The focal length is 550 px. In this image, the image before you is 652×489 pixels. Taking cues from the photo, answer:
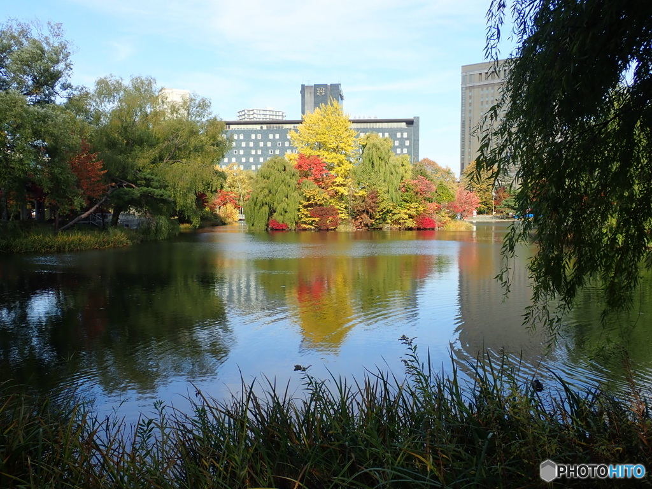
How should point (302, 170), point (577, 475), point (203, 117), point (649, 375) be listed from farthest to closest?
point (302, 170)
point (203, 117)
point (649, 375)
point (577, 475)

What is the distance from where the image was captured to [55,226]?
21.8 metres

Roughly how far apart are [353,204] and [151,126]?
1638cm

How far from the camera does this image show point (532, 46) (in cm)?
372

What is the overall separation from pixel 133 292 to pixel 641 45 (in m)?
9.73

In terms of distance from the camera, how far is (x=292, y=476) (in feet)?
8.80

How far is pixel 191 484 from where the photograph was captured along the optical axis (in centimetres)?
254

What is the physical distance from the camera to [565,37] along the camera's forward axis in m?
3.41

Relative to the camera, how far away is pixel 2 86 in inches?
647

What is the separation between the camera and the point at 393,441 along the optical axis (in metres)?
2.79

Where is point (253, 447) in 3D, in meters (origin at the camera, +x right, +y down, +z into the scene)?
(-0.36, 1.01, 2.71)

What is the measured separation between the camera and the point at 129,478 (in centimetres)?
258

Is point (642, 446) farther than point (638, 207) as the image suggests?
No

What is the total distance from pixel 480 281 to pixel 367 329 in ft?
18.4

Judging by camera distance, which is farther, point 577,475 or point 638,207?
point 638,207

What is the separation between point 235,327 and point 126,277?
20.5 feet

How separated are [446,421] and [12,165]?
633 inches

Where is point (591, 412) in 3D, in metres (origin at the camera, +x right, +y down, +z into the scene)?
(1.40, 0.89, 2.89)

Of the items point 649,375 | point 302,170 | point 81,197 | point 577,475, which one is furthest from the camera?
point 302,170

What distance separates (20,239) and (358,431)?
1940cm

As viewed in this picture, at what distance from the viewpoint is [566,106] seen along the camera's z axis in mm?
3619

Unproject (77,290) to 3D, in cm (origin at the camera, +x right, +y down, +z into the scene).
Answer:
(-502, 93, 1104)
